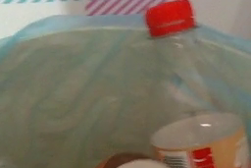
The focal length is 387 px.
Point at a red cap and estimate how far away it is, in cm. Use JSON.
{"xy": [170, 18], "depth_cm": 22.8}
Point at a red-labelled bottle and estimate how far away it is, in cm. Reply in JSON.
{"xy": [206, 163], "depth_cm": 22.7}
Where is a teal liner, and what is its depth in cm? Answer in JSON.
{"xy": [31, 85], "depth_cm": 22.5}
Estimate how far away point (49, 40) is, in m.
0.23
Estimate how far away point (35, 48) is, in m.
0.23
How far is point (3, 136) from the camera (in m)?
0.23
